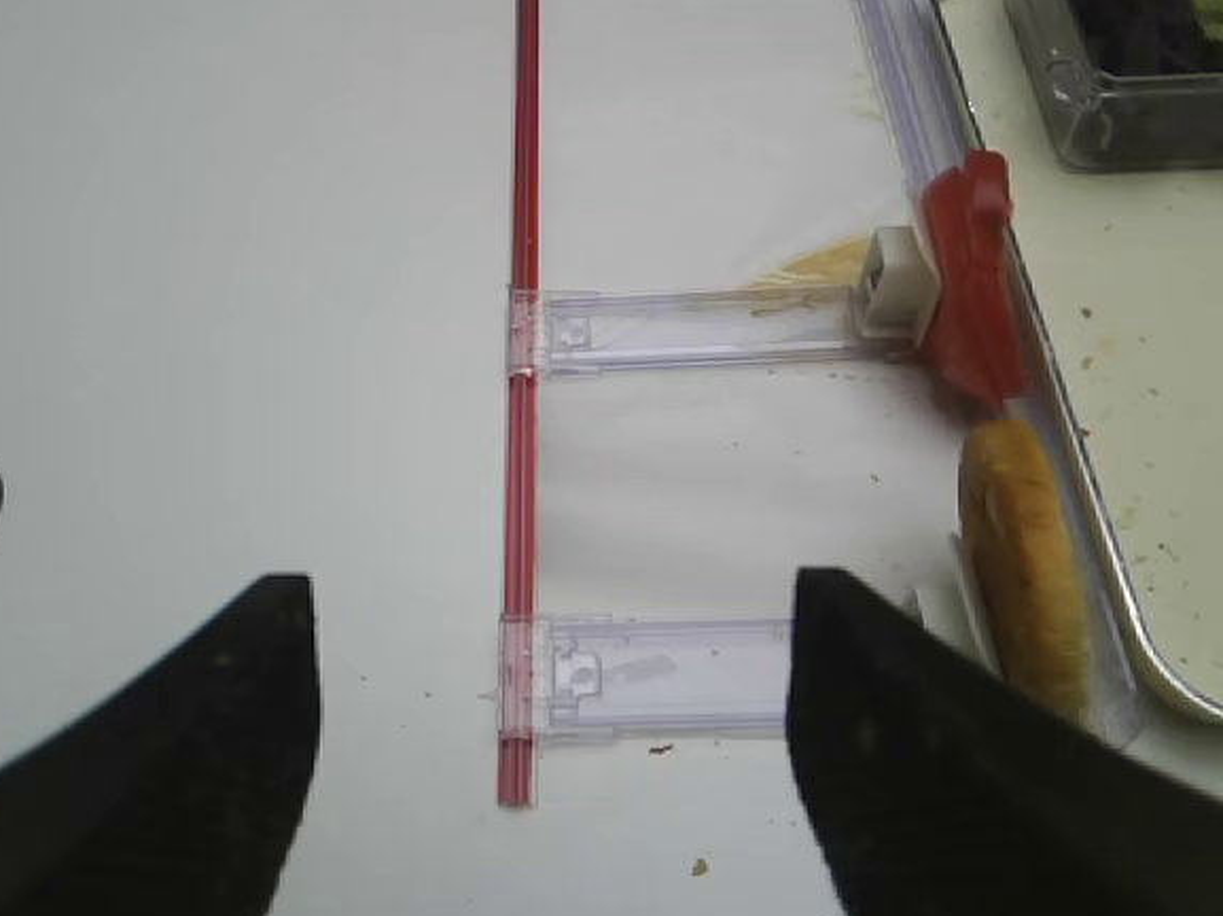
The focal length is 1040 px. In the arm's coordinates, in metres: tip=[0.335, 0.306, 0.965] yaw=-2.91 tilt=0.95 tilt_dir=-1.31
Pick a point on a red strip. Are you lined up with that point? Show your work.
Red strip: at (520, 454)
Spot straight below the gripper: (572, 906)
Error right in the image ≈ -0.015 m
Error up in the image ≈ 0.148 m
Image right, in the arm's axes = (cos(yaw), sin(yaw)) = (cos(-2.91), sin(-2.91)) = (-0.973, -0.230)
Image up, in the arm's axes = (-sin(yaw), cos(yaw)) = (0.230, -0.973)
Move = error right × image right + error up × image up = -0.015 × (-0.973, -0.230) + 0.148 × (0.230, -0.973) = (0.049, -0.141) m
New position = tip + move = (0.335, 0.306) + (0.049, -0.141) = (0.384, 0.165) m
Length of the move = √(0.049² + (-0.141)²) = 0.149 m
Lined up (within 0.02 m)? 0.149 ≥ 0.02, so no
